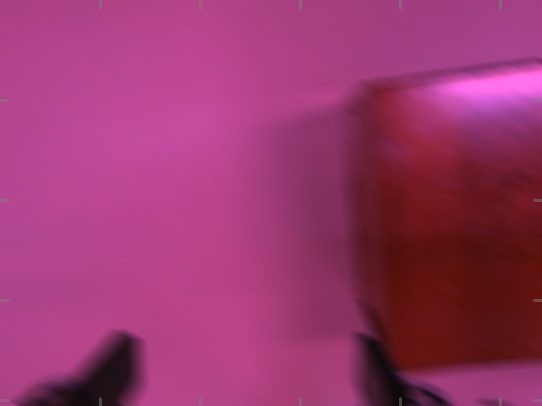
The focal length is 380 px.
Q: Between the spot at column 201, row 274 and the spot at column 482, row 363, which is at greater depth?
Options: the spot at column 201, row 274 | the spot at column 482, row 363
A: the spot at column 201, row 274
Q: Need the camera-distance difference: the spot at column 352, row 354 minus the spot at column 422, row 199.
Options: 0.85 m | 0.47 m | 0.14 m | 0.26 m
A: 0.26 m
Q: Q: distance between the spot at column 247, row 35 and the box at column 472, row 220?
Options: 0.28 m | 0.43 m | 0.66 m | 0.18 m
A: 0.43 m
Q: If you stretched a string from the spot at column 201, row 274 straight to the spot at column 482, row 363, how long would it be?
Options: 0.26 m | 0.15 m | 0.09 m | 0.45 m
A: 0.45 m
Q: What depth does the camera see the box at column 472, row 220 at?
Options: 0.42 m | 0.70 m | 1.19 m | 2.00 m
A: 0.42 m
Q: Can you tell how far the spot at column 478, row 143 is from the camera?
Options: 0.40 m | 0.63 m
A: 0.40 m
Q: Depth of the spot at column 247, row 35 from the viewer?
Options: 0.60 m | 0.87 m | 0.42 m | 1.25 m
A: 0.60 m
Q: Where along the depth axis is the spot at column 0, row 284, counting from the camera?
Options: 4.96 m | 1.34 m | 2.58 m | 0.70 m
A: 0.70 m
